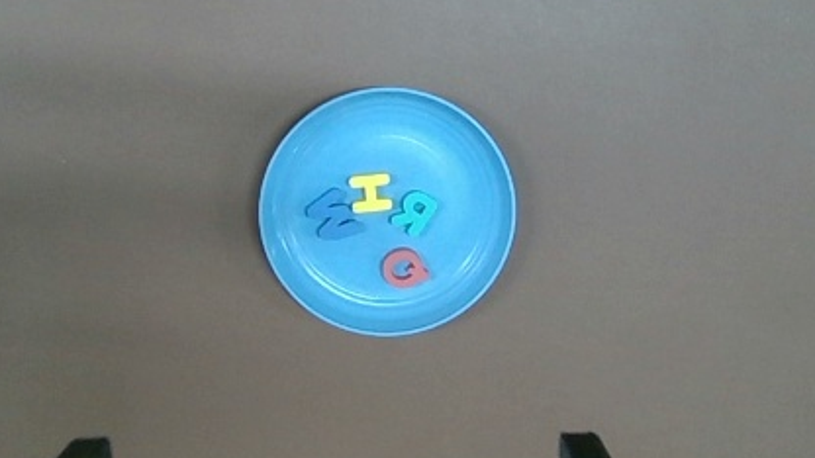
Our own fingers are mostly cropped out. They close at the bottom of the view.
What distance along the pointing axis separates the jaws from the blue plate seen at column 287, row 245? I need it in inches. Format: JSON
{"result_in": 16.9}
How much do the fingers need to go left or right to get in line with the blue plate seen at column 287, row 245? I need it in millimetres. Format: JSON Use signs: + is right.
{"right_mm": -65}
